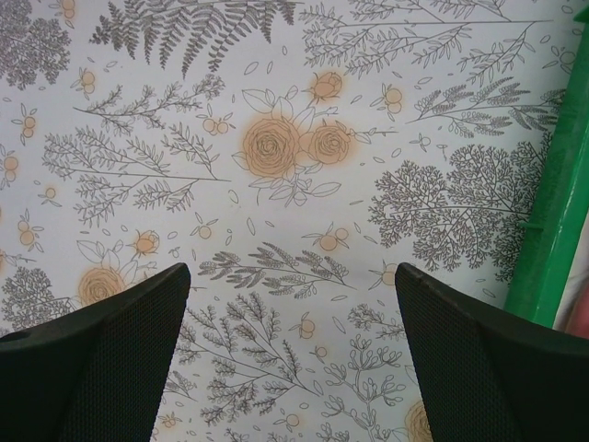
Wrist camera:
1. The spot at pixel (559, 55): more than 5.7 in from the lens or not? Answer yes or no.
Yes.
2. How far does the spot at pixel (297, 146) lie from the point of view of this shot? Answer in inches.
Approx. 9.8 in.
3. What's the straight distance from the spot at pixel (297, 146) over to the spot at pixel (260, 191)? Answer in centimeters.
Approx. 4.0 cm.
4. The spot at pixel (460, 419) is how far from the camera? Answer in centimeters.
Approx. 9.0 cm.
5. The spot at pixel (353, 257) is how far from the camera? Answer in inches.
Approx. 9.7 in.
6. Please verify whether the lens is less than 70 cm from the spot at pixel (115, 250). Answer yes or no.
Yes.
